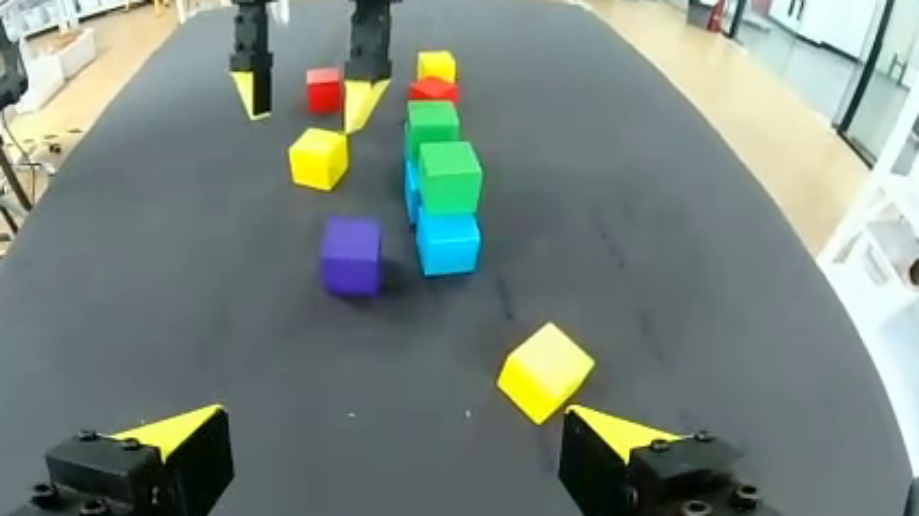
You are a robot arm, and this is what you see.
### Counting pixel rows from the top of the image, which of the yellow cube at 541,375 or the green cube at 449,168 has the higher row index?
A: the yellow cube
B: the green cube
A

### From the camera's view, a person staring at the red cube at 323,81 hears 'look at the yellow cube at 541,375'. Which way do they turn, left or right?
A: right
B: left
A

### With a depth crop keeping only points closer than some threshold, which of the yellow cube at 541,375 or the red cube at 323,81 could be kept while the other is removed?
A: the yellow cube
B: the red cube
A

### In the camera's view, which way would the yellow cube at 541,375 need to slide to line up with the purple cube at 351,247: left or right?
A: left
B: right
A

